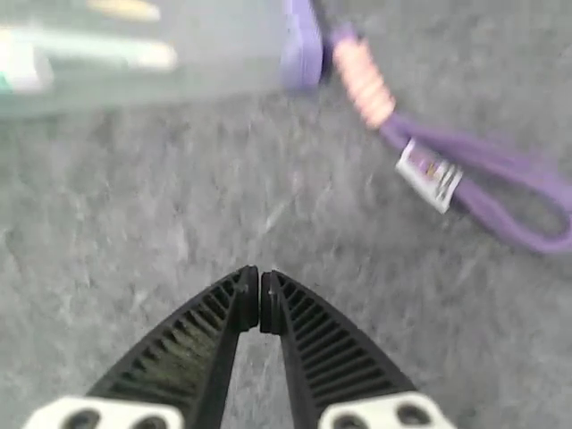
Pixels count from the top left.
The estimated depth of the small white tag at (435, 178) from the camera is 7 in.
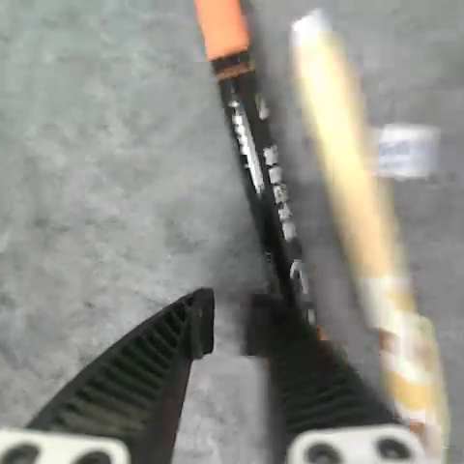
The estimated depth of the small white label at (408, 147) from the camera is 5 in.
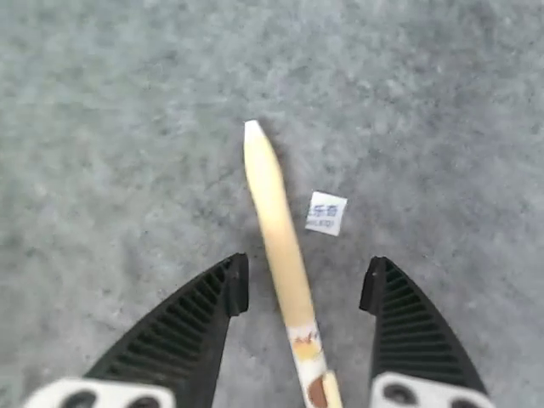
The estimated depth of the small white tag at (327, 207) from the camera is 5 in.
